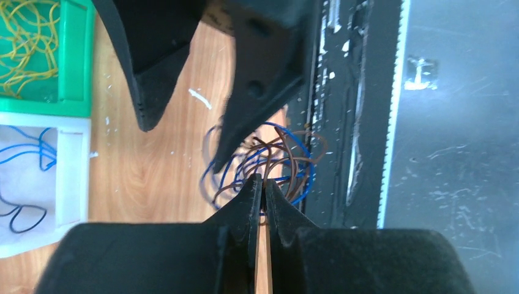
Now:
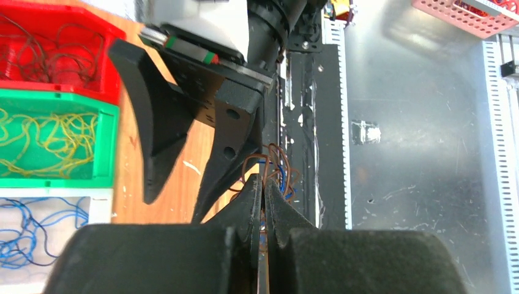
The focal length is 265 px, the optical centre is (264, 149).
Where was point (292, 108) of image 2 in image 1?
[336, 30]
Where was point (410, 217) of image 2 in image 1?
[453, 180]
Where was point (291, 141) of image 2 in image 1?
[331, 76]
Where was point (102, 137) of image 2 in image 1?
[69, 42]
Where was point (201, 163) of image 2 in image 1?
[212, 94]
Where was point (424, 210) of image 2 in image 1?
[469, 174]
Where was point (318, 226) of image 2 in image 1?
[349, 188]
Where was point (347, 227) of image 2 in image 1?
[381, 190]
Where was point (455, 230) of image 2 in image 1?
[496, 198]
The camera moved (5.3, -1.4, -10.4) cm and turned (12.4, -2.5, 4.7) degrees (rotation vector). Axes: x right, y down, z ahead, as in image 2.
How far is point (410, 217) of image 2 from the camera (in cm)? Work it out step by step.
In image 1: (453, 180)
Lens distortion: small
With the camera's turn undone = (453, 180) rotated by (-12.4, 2.5, -4.7) degrees = (485, 225)
Parallax in x = 485 - 410 = 75 px
Pixels from centre = 485 - 264 = 221 px
Depth = (focal length * move right - pixels from centre * move ahead) / parallax = (265 * 5.3 - 221 * (-10.4)) / 75 = (1404.5 - (-2298.4)) / 75 = 3702.9 / 75 = 49.4 cm
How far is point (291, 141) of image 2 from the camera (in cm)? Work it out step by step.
In image 1: (331, 76)
Lens distortion: small
With the camera's turn undone = (331, 76) rotated by (-12.4, 2.5, -4.7) degrees = (337, 129)
Parallax in x = 337 - 291 = 46 px
Pixels from centre = 337 - 264 = 73 px
Depth = (focal length * move right - pixels from centre * move ahead) / parallax = (265 * 5.3 - 73 * (-10.4)) / 46 = (1404.5 - (-759.2)) / 46 = 2163.7 / 46 = 47.0 cm
